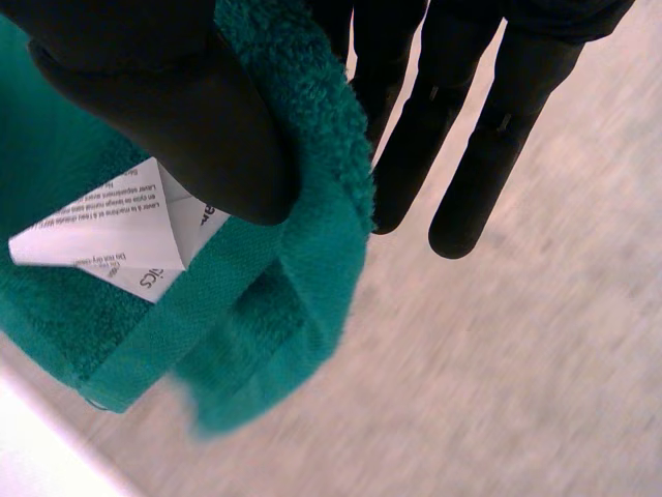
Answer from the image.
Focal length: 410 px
If you stretched a string from the point at column 551, row 426 straight to the point at column 590, row 115, how long would it be?
about 0.446m

What's the straight distance from the point at column 425, row 333 over to the point at column 429, row 472?
about 0.172m

The point at column 392, row 262: more than 1.1m from the lens or not? True or false?
false

What depth would a depth sensor at the camera report for the point at column 590, row 115?
about 0.604m

Distance of the point at column 47, row 410 from the lens?
about 0.572m

How far does the camera sit from the point at column 425, row 333?
about 0.550m

Find the depth of the point at column 429, row 472.
about 0.509m

